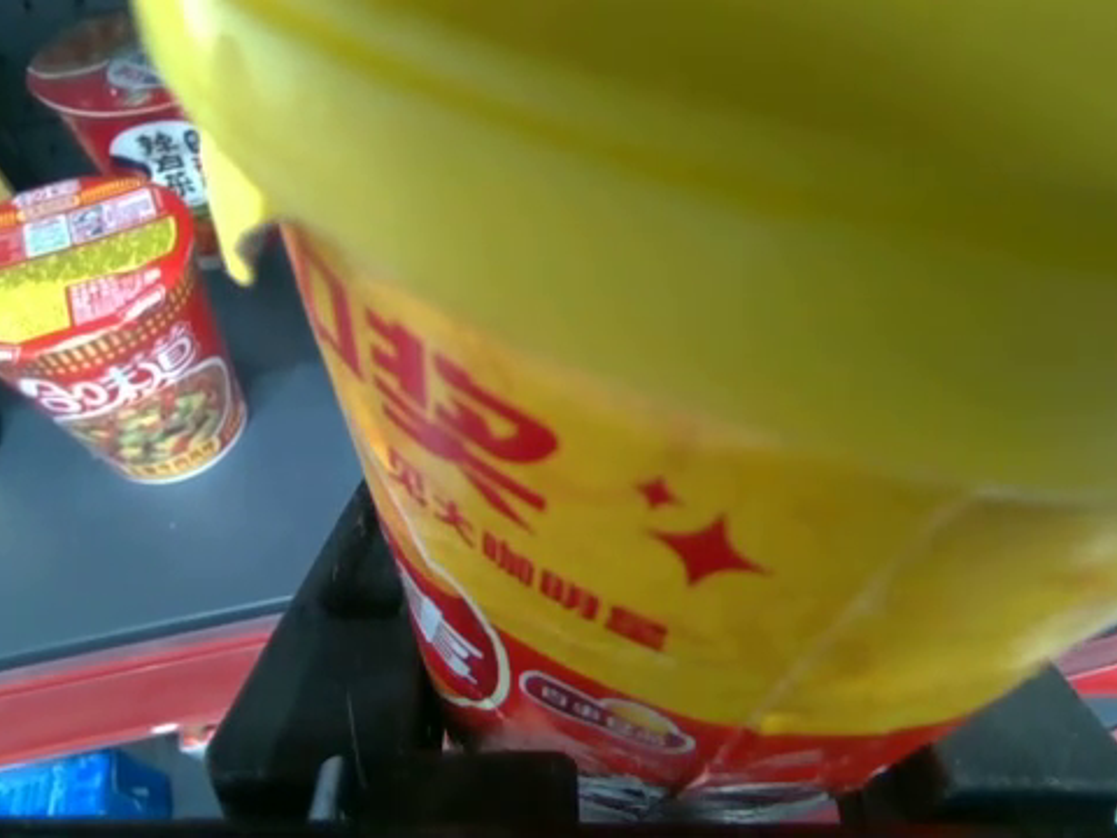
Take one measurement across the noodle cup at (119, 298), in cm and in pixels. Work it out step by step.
True size ≈ 8.9 cm
Edges: (42, 408), (184, 206)
Size in the image = √((184 - 42)² + (408 - 206)²) = 247 px
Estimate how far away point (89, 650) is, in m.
0.29
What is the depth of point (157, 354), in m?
0.28
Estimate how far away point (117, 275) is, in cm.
26.5
